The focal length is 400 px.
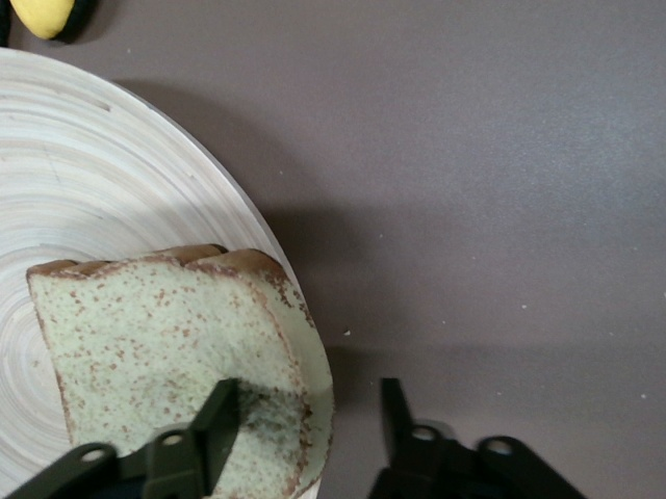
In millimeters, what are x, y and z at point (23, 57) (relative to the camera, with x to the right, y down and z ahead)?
(-128, -79, 164)

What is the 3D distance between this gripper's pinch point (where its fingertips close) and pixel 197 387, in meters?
0.046

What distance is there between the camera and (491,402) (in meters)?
0.192

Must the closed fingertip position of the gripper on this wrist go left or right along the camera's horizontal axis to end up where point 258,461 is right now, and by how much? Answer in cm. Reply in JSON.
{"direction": "left", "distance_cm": 1.9}

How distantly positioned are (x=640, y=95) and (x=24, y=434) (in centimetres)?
35.2

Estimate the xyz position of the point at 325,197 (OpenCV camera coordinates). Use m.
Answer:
(-0.005, -0.026, 0.194)

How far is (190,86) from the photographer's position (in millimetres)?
199

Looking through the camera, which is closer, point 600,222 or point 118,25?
point 600,222

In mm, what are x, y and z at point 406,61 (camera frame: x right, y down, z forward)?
(32, -86, 181)

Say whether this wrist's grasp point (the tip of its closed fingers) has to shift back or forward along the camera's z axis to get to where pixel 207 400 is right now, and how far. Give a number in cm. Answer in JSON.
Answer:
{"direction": "back", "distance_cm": 2.5}

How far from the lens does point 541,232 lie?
0.591 ft

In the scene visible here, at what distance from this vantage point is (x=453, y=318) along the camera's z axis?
0.626 feet

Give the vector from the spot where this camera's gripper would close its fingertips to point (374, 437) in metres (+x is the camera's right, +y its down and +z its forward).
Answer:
(0.030, 0.035, 0.040)

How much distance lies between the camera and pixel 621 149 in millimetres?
171

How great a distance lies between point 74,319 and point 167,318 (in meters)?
0.055

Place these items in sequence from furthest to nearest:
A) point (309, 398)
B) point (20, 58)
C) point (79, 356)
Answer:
point (79, 356) > point (20, 58) > point (309, 398)

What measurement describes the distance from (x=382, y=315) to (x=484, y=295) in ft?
0.159

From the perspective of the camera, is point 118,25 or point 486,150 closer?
point 486,150

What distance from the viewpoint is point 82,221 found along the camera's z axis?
19.6cm

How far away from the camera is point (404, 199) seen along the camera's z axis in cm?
18.8

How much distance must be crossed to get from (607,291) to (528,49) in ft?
0.369

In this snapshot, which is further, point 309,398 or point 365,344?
point 365,344

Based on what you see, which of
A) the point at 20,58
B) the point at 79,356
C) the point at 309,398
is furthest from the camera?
the point at 79,356

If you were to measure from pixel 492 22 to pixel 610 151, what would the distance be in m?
0.075

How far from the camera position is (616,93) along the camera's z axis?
16.9 centimetres

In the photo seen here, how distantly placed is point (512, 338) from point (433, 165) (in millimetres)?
89

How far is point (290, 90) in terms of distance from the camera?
19.1cm
